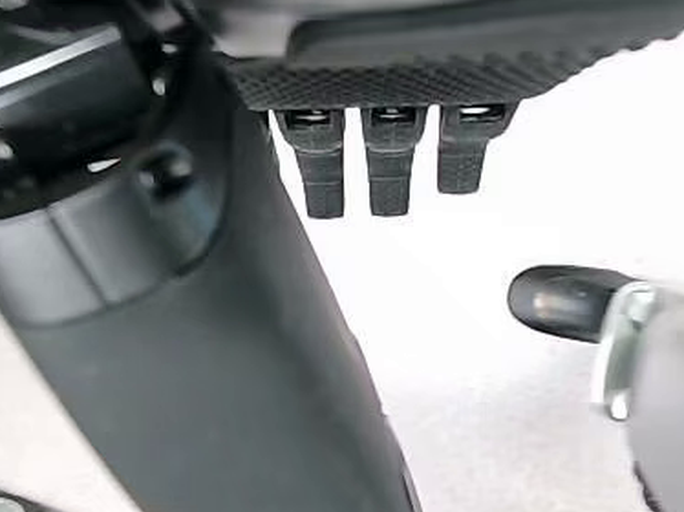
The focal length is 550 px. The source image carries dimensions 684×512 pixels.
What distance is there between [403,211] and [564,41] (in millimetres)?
145

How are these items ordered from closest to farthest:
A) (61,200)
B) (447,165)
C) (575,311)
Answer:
(61,200), (447,165), (575,311)

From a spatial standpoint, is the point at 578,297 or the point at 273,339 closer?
the point at 273,339

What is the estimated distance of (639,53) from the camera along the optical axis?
49.1cm

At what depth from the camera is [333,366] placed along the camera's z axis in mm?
70

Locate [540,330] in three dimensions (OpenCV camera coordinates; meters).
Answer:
(0.177, 0.066, 0.503)

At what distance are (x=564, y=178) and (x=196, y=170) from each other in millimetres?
507

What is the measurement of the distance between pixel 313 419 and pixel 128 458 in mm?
22

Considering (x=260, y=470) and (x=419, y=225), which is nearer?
(x=260, y=470)

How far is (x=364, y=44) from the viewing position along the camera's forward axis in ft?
0.206

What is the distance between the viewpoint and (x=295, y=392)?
0.065 meters

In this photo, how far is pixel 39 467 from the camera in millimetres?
681

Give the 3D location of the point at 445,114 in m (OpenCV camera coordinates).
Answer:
(0.025, -0.035, 0.139)

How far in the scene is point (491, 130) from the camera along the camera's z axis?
0.134 m

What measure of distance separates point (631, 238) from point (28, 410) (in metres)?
0.709

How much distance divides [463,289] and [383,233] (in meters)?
0.096

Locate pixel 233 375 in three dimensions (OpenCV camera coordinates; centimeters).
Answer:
(-1.2, 1.3, 6.0)

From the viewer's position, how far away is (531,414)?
51.3 centimetres

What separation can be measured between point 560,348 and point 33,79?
0.516 m

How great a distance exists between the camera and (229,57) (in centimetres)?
6.6

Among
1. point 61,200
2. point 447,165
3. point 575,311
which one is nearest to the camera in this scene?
point 61,200

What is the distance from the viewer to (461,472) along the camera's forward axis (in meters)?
0.529

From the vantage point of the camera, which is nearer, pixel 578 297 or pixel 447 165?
pixel 447 165
